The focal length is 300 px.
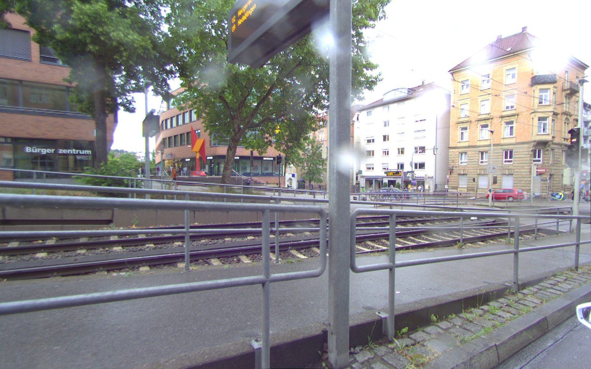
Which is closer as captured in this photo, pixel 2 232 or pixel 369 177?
pixel 2 232

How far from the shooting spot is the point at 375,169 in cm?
6338

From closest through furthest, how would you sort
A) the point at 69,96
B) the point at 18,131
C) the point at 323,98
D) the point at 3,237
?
1. the point at 323,98
2. the point at 3,237
3. the point at 69,96
4. the point at 18,131

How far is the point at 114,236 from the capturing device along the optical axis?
8.03 metres

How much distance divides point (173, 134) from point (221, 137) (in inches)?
1302

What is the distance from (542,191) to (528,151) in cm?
553

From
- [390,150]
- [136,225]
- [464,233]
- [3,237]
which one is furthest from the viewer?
[390,150]

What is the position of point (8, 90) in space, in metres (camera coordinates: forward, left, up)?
(23.34, 22.28, 7.11)

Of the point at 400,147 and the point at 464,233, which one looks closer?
the point at 464,233

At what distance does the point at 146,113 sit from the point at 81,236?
4.03m

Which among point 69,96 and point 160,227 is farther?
point 69,96

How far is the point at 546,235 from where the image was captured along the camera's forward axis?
9.57m

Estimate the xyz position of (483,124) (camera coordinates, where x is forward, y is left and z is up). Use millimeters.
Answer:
(50073, -30631, 9925)

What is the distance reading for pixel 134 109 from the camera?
58.0 feet

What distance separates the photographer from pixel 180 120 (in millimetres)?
49787

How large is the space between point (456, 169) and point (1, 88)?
54687 mm

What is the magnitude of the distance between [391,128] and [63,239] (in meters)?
58.9

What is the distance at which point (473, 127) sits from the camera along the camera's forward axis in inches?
1838

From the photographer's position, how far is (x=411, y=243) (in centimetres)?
798

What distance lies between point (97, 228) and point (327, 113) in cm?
905

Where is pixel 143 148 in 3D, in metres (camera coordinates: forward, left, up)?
(11.12, 5.67, 1.34)

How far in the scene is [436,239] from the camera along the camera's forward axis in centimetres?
854

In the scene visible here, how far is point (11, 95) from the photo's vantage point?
81.4ft
